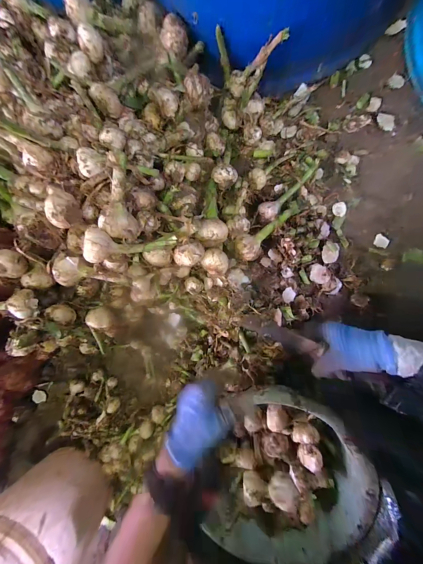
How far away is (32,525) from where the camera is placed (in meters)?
0.414

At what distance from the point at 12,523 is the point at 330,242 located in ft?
2.680

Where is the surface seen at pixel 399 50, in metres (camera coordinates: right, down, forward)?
(0.419, -0.515, 0.488)

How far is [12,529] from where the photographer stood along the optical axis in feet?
1.269

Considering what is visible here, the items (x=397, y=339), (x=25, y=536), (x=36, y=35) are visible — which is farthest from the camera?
(x=36, y=35)

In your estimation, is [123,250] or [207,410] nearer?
[207,410]

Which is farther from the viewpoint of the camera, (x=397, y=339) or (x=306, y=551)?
(x=306, y=551)

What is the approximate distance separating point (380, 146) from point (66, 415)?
3.114ft

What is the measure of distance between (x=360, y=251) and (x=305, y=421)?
379 millimetres

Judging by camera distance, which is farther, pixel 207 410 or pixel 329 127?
pixel 329 127

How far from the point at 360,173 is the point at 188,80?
0.402 m

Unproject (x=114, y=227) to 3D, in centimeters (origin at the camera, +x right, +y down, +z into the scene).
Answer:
(-15.2, -8.5, 34.2)

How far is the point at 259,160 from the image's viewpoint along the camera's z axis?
50.0 centimetres

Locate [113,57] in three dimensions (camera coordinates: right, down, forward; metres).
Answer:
(-0.198, -0.454, 0.444)

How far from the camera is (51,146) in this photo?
1.163 ft

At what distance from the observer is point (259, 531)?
43.6 cm

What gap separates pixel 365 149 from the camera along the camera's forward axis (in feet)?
1.589

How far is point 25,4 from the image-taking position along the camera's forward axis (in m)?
0.422

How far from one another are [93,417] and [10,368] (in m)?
0.224

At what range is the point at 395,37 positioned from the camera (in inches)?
19.29

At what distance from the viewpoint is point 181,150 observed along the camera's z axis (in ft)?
1.500

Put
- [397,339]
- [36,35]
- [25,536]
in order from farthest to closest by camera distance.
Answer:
[36,35], [25,536], [397,339]

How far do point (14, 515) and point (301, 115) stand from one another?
1005 millimetres
